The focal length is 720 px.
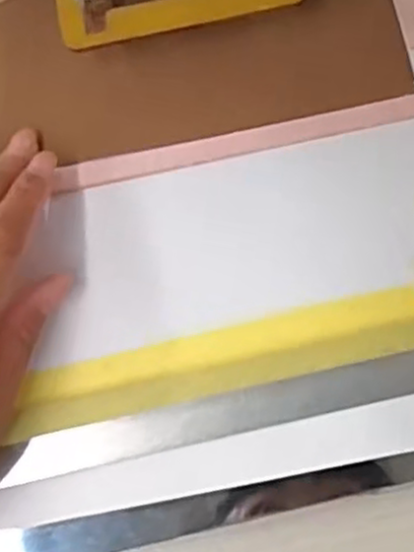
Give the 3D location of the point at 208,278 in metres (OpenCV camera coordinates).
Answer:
(0.001, 0.001, 0.287)

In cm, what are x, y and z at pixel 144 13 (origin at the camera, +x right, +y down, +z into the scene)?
(-2.7, -11.1, 29.6)

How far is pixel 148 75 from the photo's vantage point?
315 mm

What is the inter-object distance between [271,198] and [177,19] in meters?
0.086

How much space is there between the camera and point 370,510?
0.956 feet

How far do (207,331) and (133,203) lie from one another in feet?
0.200

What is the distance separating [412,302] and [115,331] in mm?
118

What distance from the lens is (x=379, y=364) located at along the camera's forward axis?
0.923 ft

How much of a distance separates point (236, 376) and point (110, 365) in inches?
1.94

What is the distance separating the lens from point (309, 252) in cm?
29.3

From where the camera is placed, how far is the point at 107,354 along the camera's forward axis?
0.960 feet

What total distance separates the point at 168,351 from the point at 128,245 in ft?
0.149

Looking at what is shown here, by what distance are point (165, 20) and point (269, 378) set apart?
15.3 centimetres

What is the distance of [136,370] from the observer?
0.954ft

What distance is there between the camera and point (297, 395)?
0.932 feet

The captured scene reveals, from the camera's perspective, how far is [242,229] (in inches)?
11.39

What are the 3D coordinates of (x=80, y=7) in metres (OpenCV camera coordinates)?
(-0.054, -0.115, 0.303)

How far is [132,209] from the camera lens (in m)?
0.299
